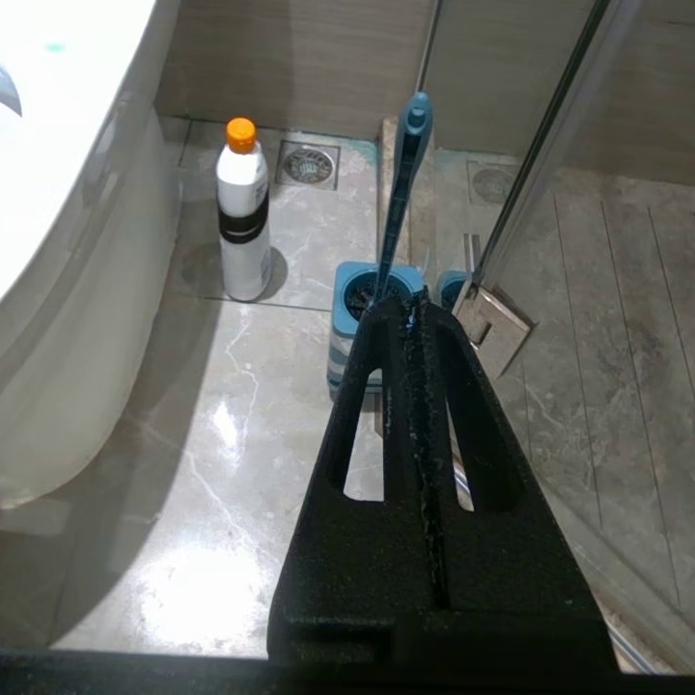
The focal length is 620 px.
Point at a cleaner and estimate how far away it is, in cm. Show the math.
Location: (242, 191)
Edges: (218, 210), (267, 208)
Span in the image = √((267 − 218)² + (210 − 208)²) = 49 px
Physical span ≈ 6.0 cm
Depth = focal length × physical span / span in the image = 620 × 6.0 / 49 = 75.9 cm
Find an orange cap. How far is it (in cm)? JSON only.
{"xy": [242, 133], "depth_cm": 66.8}
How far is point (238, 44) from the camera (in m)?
0.92
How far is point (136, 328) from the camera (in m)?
0.81
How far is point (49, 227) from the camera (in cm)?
42.8
